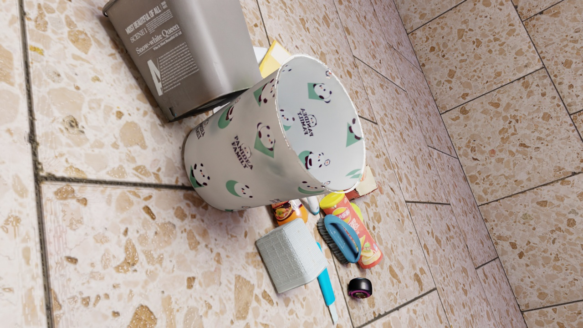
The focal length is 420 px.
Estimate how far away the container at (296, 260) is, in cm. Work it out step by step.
Edges: (279, 226), (306, 284)
Physical size across the line of sight ~ 12.5 cm
Size in pixels = sqrt((306 - 279)**2 + (284 - 226)**2) = 64 px
Depth = focal length * physical size / size in pixels = 420 * 12.5 / 64 = 82.0 cm
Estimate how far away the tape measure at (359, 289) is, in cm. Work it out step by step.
Edges: (347, 288), (372, 288)
Physical size across the line of sight ~ 6.0 cm
Size in pixels = 372 - 347 = 25 px
Depth = focal length * physical size / size in pixels = 420 * 6.0 / 25 = 100.8 cm
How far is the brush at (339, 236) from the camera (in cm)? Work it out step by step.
Edges: (325, 216), (357, 261)
Physical size across the line of sight ~ 13.7 cm
Size in pixels = sqrt((357 - 325)**2 + (261 - 216)**2) = 55 px
Depth = focal length * physical size / size in pixels = 420 * 13.7 / 55 = 104.6 cm
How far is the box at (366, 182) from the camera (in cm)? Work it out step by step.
Edges: (371, 169), (348, 199)
Physical size across the line of sight ~ 11.0 cm
Size in pixels = sqrt((371 - 348)**2 + (199 - 169)**2) = 38 px
Depth = focal length * physical size / size in pixels = 420 * 11.0 / 38 = 121.6 cm
